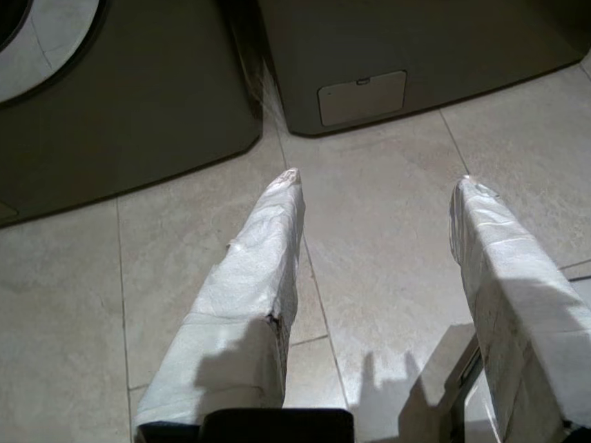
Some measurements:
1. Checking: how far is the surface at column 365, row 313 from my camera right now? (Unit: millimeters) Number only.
761
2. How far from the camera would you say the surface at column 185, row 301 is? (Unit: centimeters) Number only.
82.4
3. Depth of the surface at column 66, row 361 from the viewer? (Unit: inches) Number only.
32.1
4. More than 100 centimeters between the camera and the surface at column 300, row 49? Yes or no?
No
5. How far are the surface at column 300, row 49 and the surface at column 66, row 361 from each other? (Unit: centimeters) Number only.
66.0
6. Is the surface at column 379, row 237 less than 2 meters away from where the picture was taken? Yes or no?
Yes
